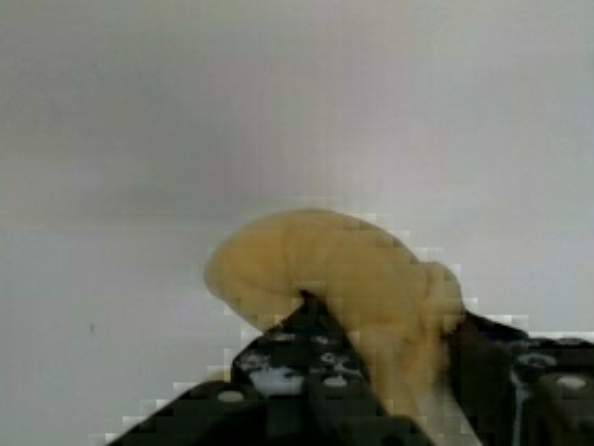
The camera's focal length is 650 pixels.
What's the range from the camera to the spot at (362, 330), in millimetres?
The depth is 153 millimetres.
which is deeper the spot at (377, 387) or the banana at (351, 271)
It's the banana at (351, 271).
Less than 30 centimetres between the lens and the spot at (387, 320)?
yep
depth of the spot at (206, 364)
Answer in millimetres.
261 millimetres.
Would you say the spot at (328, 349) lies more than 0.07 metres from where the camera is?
yep
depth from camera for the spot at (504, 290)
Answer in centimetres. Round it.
That's 27 centimetres.
